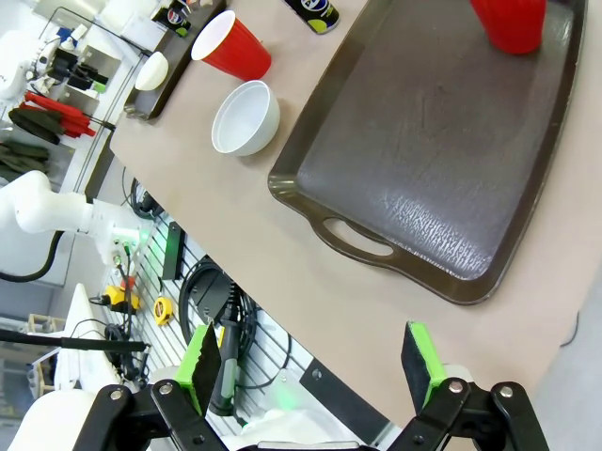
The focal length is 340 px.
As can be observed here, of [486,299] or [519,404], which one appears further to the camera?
[486,299]

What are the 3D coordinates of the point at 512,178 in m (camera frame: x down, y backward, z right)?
(-0.049, -0.262, 0.183)

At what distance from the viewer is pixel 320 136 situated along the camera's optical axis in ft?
1.34

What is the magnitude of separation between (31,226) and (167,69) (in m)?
0.55

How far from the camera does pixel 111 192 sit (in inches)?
139.17

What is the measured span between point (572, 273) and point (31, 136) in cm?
474.2

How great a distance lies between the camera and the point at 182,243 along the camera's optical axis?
811 mm

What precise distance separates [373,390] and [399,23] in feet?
1.42

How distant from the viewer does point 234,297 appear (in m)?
0.63

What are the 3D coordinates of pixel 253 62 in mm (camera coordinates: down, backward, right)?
(-273, -496, -83)

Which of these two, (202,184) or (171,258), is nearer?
(202,184)

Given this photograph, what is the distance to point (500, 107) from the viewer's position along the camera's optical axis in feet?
0.92

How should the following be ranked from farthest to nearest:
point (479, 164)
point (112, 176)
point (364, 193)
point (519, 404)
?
point (112, 176) → point (364, 193) → point (479, 164) → point (519, 404)

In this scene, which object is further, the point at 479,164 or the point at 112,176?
the point at 112,176

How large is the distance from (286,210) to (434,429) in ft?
1.18

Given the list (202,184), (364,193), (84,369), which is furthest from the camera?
(84,369)

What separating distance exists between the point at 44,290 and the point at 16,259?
67.3cm

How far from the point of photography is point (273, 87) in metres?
0.50

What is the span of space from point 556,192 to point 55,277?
525.8 cm

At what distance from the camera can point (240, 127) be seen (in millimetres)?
508

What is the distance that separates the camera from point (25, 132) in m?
2.99

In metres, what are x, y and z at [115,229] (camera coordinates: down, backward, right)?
(-0.010, -0.890, -0.554)

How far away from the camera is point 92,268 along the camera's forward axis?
3.20m
